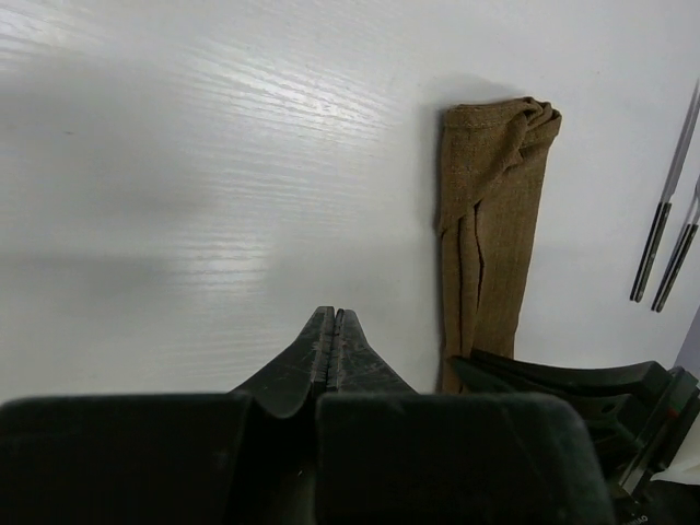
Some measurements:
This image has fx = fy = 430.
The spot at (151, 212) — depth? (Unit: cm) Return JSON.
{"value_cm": 17.3}
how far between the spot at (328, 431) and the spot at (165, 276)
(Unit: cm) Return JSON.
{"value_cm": 17.1}
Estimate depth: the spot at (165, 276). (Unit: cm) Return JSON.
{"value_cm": 18.5}
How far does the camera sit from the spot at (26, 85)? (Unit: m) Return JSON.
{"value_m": 0.139}
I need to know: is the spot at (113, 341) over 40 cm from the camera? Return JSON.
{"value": false}
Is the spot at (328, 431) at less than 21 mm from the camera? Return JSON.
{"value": false}
